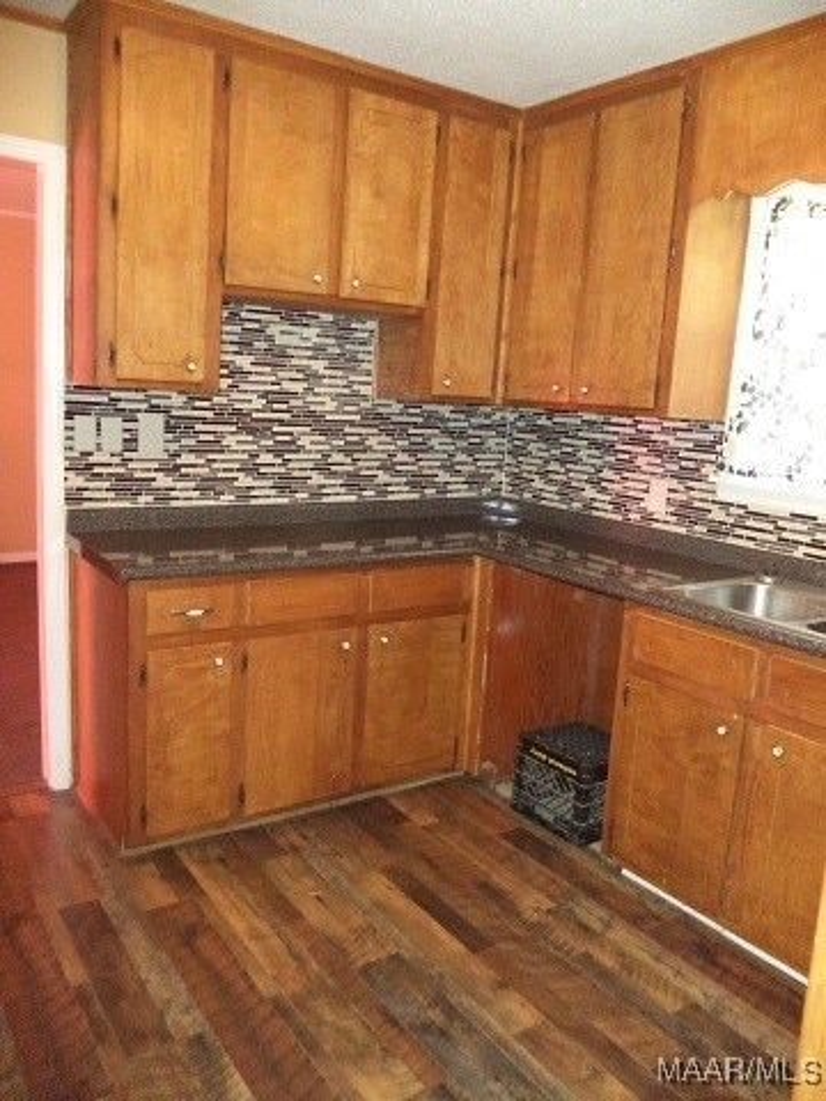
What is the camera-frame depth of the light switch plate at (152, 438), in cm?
300.6
